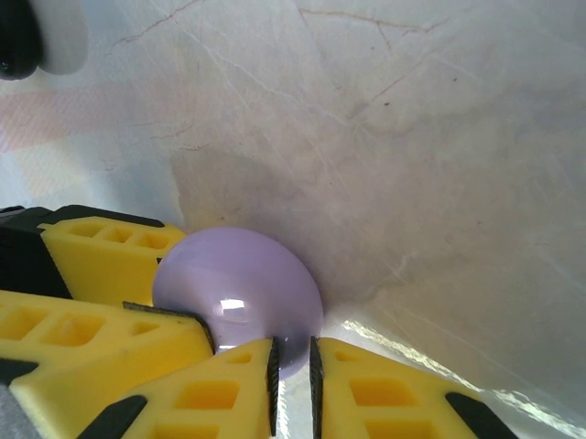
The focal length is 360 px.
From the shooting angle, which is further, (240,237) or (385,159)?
(240,237)

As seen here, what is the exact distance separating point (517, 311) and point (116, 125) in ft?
0.481

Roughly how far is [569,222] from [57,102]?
208 mm

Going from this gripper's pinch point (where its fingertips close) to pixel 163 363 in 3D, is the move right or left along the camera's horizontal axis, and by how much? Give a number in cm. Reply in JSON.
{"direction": "left", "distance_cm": 3.1}

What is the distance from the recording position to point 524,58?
0.168 ft

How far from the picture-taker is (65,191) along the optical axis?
227 millimetres

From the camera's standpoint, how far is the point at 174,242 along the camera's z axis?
0.124 m

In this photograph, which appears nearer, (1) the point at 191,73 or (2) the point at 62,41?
(1) the point at 191,73

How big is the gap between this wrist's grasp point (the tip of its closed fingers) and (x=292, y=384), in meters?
0.048

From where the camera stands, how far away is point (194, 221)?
0.132 m

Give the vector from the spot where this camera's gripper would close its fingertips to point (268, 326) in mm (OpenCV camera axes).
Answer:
(-7, -9, -2)

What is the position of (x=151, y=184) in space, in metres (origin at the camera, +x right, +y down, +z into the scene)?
(-0.055, -0.015, 0.144)

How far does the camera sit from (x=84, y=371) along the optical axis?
0.073m

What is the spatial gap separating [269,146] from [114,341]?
5.8 cm

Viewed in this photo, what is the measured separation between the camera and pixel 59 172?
220 millimetres

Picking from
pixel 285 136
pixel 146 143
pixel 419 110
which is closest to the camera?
pixel 419 110

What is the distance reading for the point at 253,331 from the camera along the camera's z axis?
92 millimetres

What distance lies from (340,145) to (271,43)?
0.090 feet

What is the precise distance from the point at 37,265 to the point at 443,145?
121 millimetres

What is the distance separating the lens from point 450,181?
65mm

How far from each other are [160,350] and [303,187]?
0.170 ft

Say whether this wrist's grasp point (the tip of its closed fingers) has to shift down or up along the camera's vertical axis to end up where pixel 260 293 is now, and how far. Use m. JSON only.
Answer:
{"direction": "up", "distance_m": 0.017}

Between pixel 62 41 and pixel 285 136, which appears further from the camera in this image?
pixel 62 41

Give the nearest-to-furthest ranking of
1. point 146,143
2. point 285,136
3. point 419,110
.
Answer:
1. point 419,110
2. point 285,136
3. point 146,143

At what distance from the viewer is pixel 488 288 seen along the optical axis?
2.70 inches

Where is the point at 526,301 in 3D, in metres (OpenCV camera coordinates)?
(0.043, 0.015, 0.065)

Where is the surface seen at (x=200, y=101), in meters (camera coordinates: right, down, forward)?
(-0.025, -0.034, 0.103)
